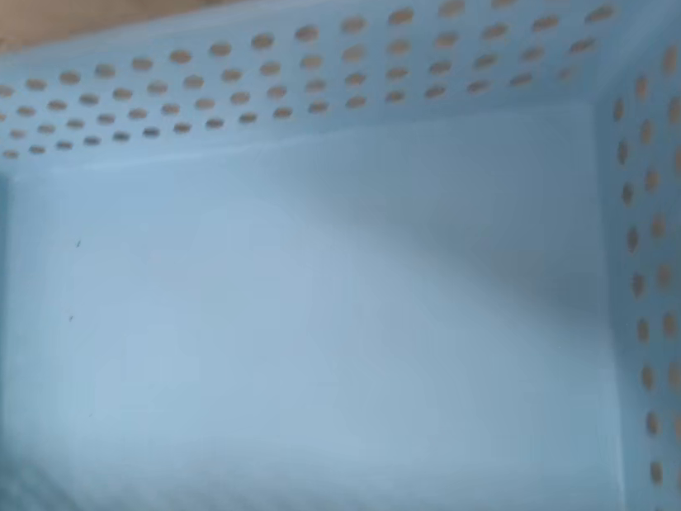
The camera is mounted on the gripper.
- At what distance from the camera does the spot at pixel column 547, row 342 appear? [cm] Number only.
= 24.5
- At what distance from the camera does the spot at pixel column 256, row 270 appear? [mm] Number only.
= 256
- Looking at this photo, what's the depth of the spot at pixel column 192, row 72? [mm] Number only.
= 218
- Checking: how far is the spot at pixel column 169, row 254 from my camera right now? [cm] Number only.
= 25.9
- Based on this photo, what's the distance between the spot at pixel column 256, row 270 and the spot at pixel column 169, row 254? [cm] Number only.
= 4.3
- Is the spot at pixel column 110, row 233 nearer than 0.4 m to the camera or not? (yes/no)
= Yes
